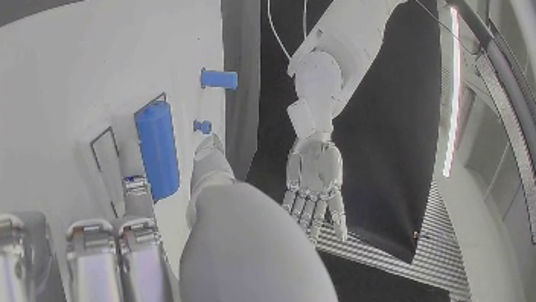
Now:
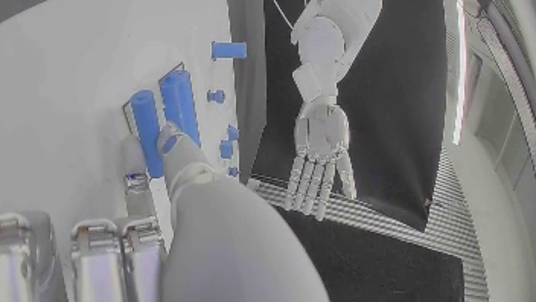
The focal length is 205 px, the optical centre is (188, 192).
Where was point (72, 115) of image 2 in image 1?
[35, 148]
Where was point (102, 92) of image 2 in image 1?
[72, 123]
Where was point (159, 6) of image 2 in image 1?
[144, 29]
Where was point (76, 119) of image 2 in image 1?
[40, 153]
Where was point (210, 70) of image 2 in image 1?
[198, 99]
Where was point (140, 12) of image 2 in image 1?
[122, 35]
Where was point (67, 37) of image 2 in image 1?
[35, 61]
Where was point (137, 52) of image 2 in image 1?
[115, 79]
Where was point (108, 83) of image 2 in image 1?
[79, 113]
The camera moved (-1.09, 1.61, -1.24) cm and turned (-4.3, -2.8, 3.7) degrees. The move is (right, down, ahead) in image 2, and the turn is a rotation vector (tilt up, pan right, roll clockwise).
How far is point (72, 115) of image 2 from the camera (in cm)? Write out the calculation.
Same point in image 1: (35, 148)
Lens distortion: too large to triangulate
Depth ≈ 10.9 cm
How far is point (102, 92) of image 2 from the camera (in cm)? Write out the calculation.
Same point in image 1: (72, 123)
Lens distortion: too large to triangulate
Depth ≈ 12.6 cm
